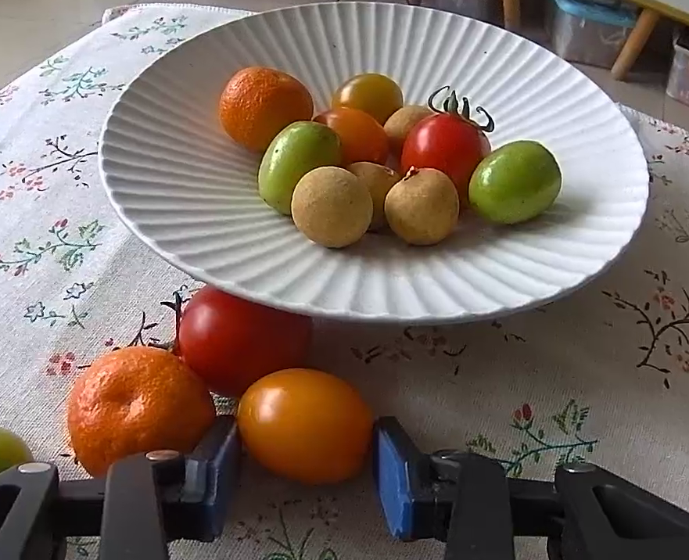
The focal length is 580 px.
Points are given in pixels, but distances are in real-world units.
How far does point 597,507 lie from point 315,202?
0.13m

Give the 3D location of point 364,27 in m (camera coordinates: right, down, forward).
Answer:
(0.011, -0.127, 0.274)

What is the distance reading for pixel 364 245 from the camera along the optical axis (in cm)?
19.5

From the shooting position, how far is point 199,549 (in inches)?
5.59

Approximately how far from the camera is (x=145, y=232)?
0.16 m

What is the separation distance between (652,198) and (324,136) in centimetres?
15.4

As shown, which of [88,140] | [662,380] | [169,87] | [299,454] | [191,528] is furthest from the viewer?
[88,140]

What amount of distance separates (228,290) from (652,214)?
19.0cm

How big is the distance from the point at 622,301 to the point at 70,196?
23.3 centimetres

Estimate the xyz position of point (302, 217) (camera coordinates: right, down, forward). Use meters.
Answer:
(-0.013, -0.020, 0.184)

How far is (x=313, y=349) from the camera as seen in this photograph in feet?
0.60

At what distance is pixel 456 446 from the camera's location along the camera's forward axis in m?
0.16

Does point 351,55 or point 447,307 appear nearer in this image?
point 447,307

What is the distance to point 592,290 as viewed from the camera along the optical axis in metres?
0.20

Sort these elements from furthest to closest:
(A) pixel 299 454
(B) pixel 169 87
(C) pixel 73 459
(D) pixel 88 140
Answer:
(D) pixel 88 140 > (B) pixel 169 87 > (C) pixel 73 459 > (A) pixel 299 454

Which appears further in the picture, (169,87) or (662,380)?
(169,87)

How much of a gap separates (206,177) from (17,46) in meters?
1.20

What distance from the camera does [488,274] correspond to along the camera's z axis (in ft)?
0.56

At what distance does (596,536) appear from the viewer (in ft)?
0.22

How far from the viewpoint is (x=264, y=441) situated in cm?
13.2

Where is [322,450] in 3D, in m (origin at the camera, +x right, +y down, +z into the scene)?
(-0.005, 0.039, 0.130)

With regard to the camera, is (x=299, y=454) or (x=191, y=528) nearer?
(x=191, y=528)

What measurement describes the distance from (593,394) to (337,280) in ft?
0.30
